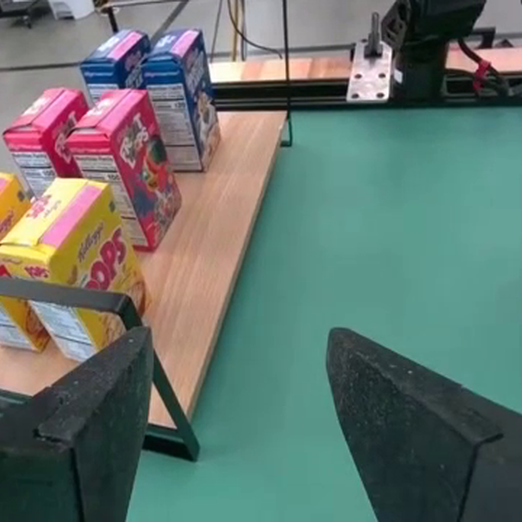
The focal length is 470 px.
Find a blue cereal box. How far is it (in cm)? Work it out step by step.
Pixel: (176, 71)
Edges: (169, 33), (192, 170)
Size in the image = √((192 − 169)² + (170 − 33)²) = 139 px
Actual size ≈ 13.2 cm
Distance from the camera = focal length × actual size ÷ size in the image = 470 × 13.2 ÷ 139 = 44.6 cm
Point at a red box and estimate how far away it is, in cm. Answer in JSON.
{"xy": [115, 144], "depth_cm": 35.2}
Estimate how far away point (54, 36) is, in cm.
353.4
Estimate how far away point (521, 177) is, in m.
0.46
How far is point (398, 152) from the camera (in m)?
0.52
